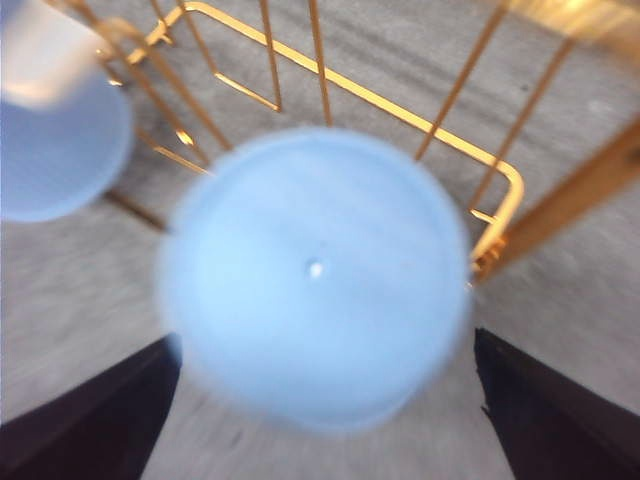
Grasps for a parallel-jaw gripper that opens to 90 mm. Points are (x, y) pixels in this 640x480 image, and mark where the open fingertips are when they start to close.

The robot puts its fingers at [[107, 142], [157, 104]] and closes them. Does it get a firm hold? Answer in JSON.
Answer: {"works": false, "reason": "misses"}

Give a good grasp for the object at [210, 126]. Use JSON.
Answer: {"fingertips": [[149, 106], [197, 69]]}

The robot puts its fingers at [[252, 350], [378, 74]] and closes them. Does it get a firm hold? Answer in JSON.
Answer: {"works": false, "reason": "finger_hits_object"}

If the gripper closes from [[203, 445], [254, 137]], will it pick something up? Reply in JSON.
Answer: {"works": true}

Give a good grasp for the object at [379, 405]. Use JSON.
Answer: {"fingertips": [[176, 350], [472, 237]]}

